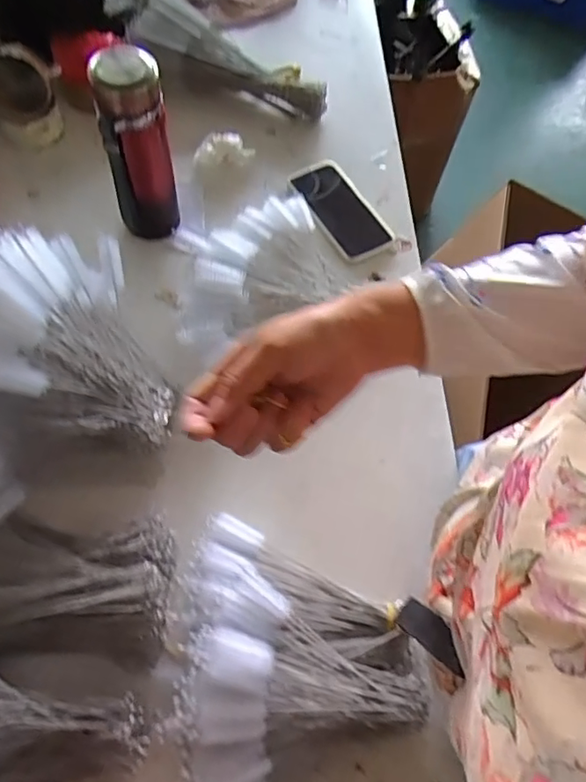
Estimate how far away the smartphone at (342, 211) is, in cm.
76.2
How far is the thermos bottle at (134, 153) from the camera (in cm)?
63.1
